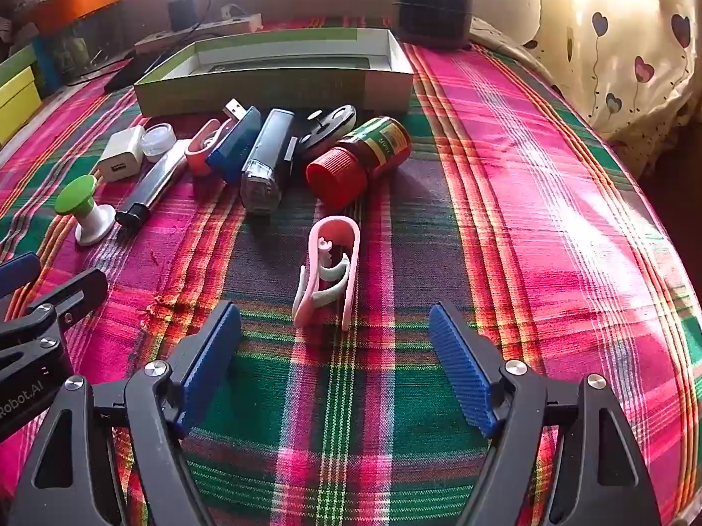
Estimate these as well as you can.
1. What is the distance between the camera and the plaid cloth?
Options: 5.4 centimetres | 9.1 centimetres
9.1 centimetres
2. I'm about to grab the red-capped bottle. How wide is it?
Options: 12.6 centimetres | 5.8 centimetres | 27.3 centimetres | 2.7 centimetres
2.7 centimetres
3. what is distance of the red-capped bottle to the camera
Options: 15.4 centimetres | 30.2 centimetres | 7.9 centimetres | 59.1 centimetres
15.4 centimetres
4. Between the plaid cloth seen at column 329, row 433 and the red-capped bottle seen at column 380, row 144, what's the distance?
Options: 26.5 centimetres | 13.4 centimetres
13.4 centimetres
